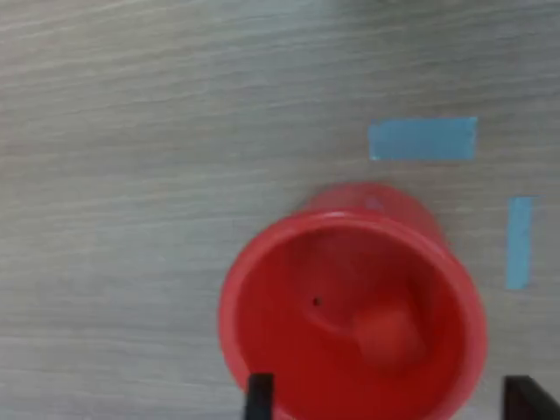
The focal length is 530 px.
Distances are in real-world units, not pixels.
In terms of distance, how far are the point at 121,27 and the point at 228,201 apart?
0.313 feet

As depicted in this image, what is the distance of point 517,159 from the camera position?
0.229 m

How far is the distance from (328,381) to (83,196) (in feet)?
0.518

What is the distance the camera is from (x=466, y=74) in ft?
0.734

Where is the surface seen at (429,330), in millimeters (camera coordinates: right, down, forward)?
(66, 53, 238)

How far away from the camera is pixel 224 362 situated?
29.8cm

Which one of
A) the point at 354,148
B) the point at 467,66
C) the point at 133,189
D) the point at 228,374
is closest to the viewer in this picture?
the point at 467,66

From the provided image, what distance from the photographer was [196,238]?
27.7cm

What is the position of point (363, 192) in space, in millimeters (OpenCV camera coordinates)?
(35, -8, 221)

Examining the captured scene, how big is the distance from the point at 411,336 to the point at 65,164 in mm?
194

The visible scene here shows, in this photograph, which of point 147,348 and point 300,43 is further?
point 147,348

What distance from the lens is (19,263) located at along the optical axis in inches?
12.17

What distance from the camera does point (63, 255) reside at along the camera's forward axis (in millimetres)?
300

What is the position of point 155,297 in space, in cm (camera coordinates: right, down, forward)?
(-6.8, 4.7, 29.5)

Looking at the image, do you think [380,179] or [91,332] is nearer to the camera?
[380,179]

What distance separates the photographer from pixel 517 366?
25.8cm

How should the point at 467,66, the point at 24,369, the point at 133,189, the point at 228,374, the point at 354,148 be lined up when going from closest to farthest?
the point at 467,66 < the point at 354,148 < the point at 133,189 < the point at 228,374 < the point at 24,369

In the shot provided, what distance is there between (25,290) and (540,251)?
27.5cm

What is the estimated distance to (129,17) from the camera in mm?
249

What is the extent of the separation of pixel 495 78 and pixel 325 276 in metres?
0.116

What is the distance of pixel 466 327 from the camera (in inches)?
7.04

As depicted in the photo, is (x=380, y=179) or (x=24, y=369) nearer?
(x=380, y=179)

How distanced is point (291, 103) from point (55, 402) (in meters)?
0.240
